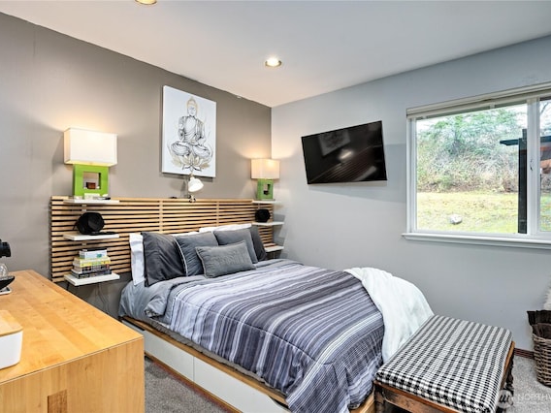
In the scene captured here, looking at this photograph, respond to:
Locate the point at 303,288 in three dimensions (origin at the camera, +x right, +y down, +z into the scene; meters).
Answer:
(0.21, 0.62, 2.41)

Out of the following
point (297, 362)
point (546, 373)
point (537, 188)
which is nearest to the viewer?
point (297, 362)

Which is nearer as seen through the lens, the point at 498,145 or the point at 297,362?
the point at 297,362

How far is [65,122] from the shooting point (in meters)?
2.62

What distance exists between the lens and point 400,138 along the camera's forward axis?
3389mm

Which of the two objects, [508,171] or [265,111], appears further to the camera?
[265,111]

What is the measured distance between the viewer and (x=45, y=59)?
252cm

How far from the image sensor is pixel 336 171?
150 inches

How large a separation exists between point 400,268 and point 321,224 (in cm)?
106

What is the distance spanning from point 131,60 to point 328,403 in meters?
3.21

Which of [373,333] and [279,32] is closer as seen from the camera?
[373,333]

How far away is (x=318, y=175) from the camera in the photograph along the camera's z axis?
3972 millimetres

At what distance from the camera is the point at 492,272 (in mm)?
2848

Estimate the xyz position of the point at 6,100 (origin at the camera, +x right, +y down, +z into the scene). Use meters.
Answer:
(-1.98, -0.78, 2.34)

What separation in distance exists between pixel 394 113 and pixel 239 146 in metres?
1.88

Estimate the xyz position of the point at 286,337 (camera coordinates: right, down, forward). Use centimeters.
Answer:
(6, 69, 168)

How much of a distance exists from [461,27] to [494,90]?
27.9 inches

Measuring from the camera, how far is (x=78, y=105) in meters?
2.70

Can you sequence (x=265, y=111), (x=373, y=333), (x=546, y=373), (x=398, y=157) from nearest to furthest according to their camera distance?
(x=373, y=333), (x=546, y=373), (x=398, y=157), (x=265, y=111)

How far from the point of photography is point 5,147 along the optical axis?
2330 mm

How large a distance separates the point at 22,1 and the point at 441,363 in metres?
3.45

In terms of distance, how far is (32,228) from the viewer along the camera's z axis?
245cm

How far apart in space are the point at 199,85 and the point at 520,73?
3.08 m
